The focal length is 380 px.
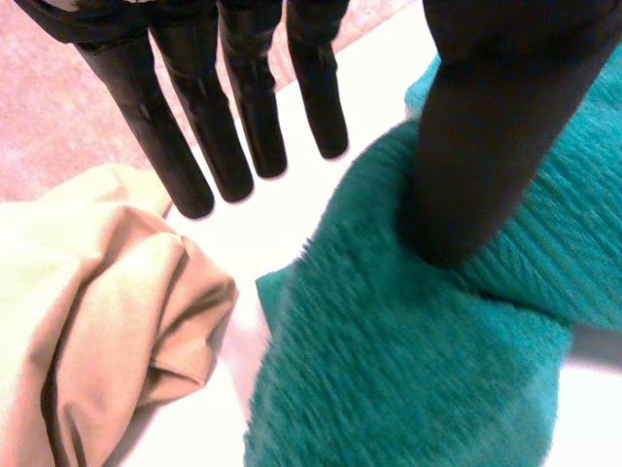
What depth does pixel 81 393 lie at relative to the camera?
0.544 ft

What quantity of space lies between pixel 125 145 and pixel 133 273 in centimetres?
44.7

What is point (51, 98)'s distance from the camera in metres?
0.513

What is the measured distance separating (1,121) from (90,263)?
45.0cm

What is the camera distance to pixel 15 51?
479mm

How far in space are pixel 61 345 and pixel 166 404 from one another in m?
0.056

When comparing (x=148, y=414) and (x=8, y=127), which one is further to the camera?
(x=8, y=127)

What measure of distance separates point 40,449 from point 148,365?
0.051 meters

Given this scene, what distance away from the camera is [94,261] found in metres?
0.204

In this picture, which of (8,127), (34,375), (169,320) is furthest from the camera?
(8,127)

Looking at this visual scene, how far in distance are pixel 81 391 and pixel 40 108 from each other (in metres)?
0.500

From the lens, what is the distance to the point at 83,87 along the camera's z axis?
0.522 meters

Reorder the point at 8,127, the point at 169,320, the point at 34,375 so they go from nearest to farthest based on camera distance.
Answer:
the point at 34,375
the point at 169,320
the point at 8,127

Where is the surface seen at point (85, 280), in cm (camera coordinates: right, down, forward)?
(-11.6, 2.3, 19.4)

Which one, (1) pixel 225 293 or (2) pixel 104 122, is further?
(2) pixel 104 122

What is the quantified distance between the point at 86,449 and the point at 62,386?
2.8 centimetres

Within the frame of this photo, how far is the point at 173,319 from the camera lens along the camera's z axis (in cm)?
19.4

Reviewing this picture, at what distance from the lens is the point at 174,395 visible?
7.35 inches

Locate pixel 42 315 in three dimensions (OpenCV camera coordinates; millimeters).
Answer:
(-122, 36, 171)

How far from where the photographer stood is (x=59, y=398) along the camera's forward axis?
0.527 ft

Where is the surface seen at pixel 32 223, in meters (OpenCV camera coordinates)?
(-0.160, -0.008, 0.217)

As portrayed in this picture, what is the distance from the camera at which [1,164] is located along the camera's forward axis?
51.6cm

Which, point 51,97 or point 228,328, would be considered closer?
point 228,328
